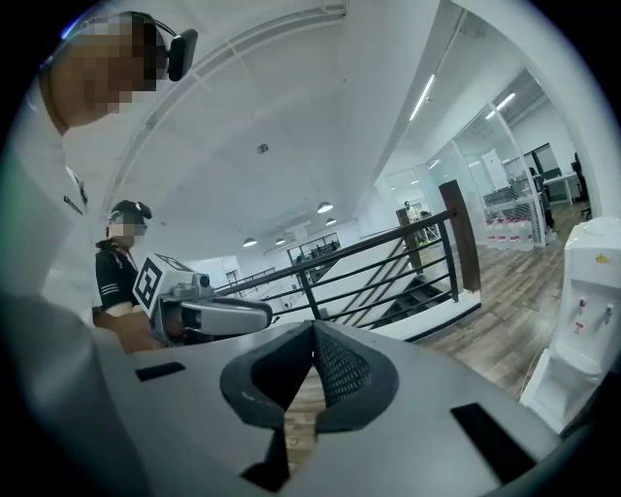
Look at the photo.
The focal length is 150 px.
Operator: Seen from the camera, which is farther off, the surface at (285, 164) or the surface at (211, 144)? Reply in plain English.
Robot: Comparing how far the surface at (285, 164) and the surface at (211, 144) are from the camera, the farther is the surface at (285, 164).
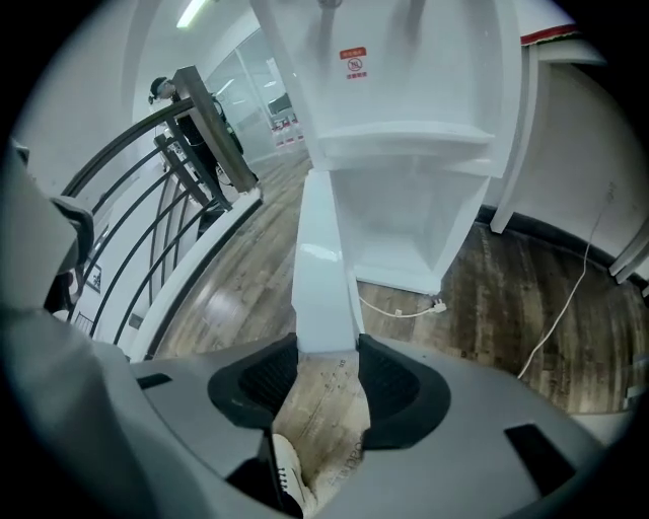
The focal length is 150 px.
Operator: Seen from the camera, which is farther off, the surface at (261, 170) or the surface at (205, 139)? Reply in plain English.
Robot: Comparing how far the surface at (261, 170) and the surface at (205, 139) are from the camera, the farther is the surface at (261, 170).
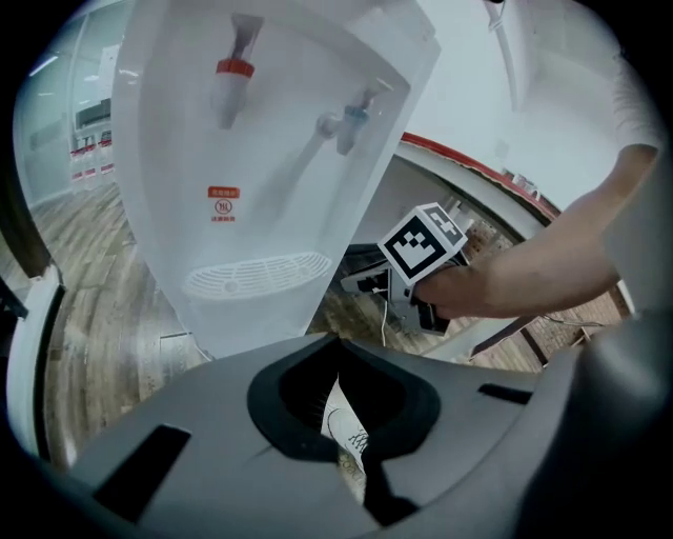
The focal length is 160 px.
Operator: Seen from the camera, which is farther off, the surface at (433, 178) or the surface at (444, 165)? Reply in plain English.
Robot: Comparing how far the surface at (433, 178) and the surface at (444, 165) are from the camera, the farther is the surface at (433, 178).
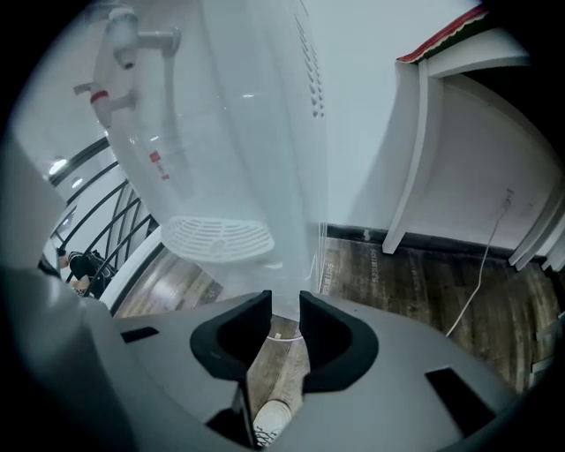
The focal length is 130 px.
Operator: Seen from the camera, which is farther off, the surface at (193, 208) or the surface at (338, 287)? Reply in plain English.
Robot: Comparing how far the surface at (193, 208) and the surface at (338, 287) are from the camera, the farther is the surface at (338, 287).
